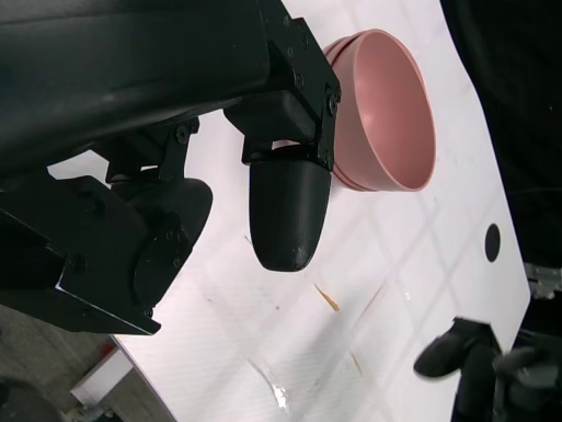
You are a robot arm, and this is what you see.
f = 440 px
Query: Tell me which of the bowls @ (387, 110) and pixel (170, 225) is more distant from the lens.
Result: The bowls @ (387, 110)
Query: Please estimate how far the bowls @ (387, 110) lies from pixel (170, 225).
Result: 12.0 inches
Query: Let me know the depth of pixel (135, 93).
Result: 2.5 inches
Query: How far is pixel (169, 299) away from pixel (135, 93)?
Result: 9.5 inches
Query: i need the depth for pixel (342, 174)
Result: 12.8 inches
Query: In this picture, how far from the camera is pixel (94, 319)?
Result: 3.6 inches
